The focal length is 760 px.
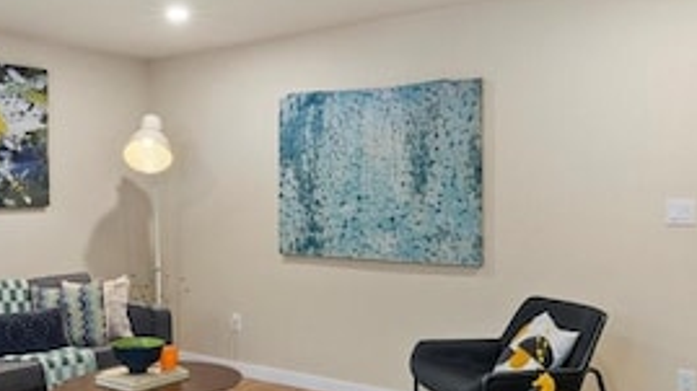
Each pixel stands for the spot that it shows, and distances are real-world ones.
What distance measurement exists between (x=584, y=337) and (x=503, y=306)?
3.18ft

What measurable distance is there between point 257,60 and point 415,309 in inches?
81.4

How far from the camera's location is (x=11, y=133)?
15.7ft

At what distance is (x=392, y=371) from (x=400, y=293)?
49 cm

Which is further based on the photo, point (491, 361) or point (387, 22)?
point (387, 22)

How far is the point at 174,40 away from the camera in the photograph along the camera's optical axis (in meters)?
5.19

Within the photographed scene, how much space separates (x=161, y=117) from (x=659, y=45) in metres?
3.56

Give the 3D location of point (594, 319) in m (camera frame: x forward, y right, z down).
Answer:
(3.50, 1.06, 0.55)

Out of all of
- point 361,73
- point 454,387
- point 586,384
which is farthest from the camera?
point 361,73

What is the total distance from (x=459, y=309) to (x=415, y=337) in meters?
0.35

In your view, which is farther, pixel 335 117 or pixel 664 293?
pixel 335 117

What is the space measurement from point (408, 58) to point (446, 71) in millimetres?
277

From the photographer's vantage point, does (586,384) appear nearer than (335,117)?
Yes

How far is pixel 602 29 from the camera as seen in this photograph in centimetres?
409

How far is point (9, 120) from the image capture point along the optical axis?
4.77m

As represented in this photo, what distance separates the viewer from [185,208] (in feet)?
18.8

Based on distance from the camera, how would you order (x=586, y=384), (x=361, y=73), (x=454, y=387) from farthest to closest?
(x=361, y=73), (x=586, y=384), (x=454, y=387)

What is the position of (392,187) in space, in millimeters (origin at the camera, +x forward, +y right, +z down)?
(4712, 249, -47)

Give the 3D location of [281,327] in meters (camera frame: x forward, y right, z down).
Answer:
(5.24, -0.49, 0.92)

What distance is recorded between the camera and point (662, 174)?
3948 millimetres

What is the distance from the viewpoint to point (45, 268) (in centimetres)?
506

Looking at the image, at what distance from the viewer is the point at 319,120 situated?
196 inches

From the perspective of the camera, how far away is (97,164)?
5.43 m
